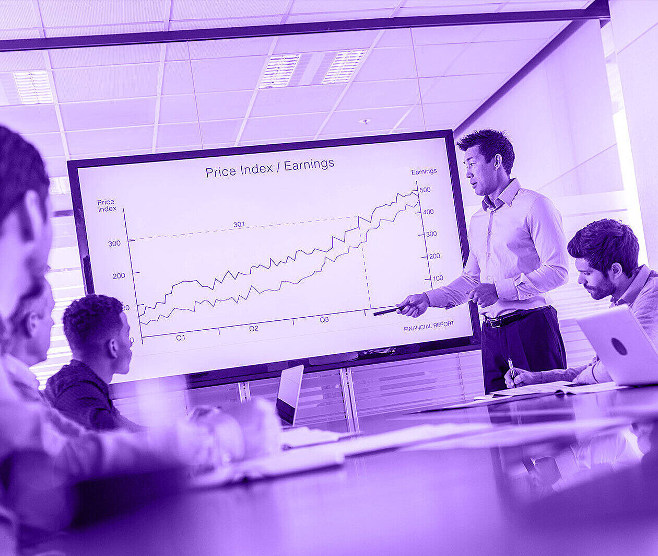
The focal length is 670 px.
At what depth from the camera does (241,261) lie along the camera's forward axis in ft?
11.1

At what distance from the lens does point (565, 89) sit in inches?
179

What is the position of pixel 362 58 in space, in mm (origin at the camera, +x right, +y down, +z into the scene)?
(219, -1426, 4383)

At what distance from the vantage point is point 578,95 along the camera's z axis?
4516 millimetres

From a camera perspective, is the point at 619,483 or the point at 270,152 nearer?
the point at 619,483

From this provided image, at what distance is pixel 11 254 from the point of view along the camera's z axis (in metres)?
0.63

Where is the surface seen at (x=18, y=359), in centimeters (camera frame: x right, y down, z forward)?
(-38, 10, 81)

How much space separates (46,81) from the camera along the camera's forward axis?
4121mm

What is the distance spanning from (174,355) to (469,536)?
2.88 metres

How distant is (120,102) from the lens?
4.40 metres

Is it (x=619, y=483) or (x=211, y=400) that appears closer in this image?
(x=619, y=483)

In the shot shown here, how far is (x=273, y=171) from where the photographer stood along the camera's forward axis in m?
3.45

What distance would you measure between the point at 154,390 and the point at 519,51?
3343mm

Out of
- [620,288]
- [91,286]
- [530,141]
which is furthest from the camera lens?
[530,141]

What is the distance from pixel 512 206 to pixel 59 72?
278 cm

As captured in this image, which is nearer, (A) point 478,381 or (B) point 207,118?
(A) point 478,381

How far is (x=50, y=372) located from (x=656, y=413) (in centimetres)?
389

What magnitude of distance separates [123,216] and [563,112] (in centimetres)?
299

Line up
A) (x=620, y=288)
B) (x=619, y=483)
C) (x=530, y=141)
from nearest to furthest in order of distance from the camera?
(x=619, y=483), (x=620, y=288), (x=530, y=141)

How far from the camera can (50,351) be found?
4156 millimetres

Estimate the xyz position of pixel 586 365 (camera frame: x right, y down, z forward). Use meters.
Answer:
(0.88, 0.30, 2.29)

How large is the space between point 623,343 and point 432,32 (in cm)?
314

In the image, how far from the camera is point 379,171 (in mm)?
3543
